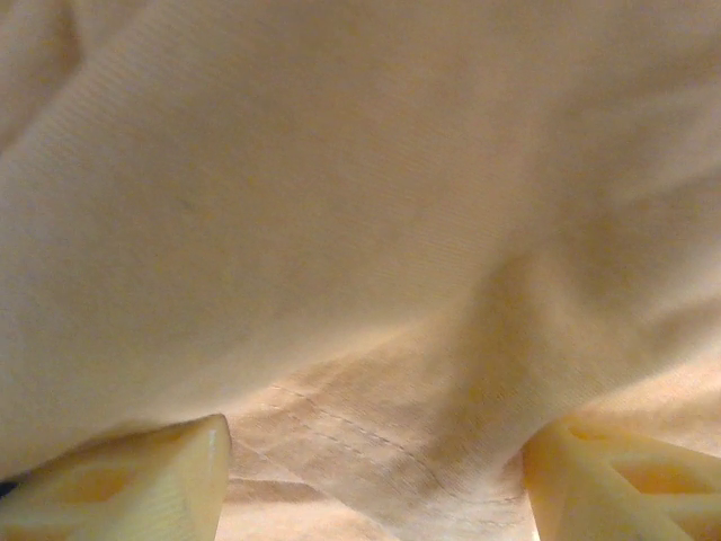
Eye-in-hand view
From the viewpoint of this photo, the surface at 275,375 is 7.9 centimeters away.
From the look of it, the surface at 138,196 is 6.2 centimeters from the camera.
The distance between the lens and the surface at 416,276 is 7.2 centimeters.
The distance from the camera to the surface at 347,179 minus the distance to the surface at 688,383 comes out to -2.3 centimeters.
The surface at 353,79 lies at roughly 6.2 centimeters from the camera.
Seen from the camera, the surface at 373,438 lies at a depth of 8.5 centimeters.
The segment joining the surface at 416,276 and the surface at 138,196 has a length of 4.3 centimeters.
